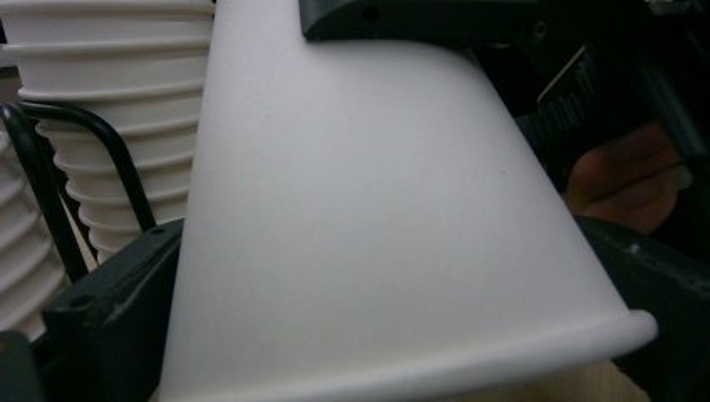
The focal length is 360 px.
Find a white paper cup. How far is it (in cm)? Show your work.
Pixel: (72, 71)
Edges: (106, 46), (107, 92)
Span in the image = sqrt((107 - 106)**2 + (92 - 46)**2) = 46 px
Physical span ~ 1.6 cm
Distance from the camera = focal length * physical span / span in the image = 360 * 1.6 / 46 = 12.5 cm
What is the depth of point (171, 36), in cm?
14.5
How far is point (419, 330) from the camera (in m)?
0.04
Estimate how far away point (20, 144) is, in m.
0.12
